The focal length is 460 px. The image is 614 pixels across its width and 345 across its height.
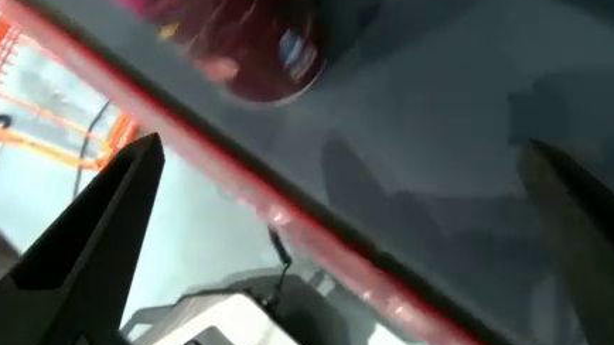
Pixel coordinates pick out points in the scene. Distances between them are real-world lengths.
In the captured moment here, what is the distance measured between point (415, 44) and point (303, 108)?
70 millimetres

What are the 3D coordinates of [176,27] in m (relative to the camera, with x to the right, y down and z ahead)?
(-0.051, -0.056, 0.178)

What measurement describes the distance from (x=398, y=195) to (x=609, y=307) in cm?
15.1

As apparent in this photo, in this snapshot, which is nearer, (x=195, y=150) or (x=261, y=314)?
(x=195, y=150)

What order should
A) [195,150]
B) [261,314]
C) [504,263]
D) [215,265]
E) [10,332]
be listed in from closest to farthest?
[10,332] < [504,263] < [195,150] < [261,314] < [215,265]

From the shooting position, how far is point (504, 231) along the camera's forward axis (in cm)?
22.1

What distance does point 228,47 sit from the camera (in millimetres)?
197

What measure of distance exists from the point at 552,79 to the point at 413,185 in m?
0.086

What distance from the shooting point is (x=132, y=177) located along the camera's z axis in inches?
4.07

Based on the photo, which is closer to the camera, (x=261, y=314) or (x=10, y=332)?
(x=10, y=332)

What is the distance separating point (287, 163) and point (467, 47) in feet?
0.373

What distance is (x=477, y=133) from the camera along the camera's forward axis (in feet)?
0.761

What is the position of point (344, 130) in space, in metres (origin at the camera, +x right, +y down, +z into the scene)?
(0.020, -0.023, 0.249)

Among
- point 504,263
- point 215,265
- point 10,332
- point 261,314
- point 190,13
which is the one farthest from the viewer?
point 215,265

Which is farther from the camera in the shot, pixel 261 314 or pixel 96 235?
pixel 261 314

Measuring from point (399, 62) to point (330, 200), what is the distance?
0.083 m

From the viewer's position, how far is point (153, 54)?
28.7cm

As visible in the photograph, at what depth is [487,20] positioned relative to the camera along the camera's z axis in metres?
0.241

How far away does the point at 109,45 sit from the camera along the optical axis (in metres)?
0.298

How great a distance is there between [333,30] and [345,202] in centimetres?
10.0

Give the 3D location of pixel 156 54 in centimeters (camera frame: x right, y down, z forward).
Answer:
(-9.4, -7.4, 28.6)

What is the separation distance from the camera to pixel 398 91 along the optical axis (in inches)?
9.70

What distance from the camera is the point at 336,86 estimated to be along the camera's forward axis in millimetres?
255
